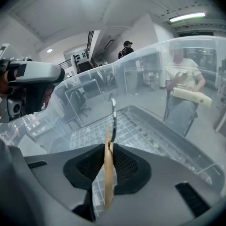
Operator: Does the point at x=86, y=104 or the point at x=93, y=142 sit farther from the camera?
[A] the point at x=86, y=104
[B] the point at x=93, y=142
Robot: A
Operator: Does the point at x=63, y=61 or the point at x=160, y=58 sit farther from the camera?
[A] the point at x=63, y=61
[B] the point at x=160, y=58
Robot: A
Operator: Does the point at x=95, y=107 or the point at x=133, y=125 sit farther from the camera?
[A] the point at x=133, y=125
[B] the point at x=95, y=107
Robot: B
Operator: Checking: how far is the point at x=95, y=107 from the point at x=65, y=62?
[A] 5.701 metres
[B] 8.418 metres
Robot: B
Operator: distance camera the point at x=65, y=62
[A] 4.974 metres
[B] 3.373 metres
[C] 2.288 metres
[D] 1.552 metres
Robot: A
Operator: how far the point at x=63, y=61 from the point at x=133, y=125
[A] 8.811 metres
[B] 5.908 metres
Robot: A
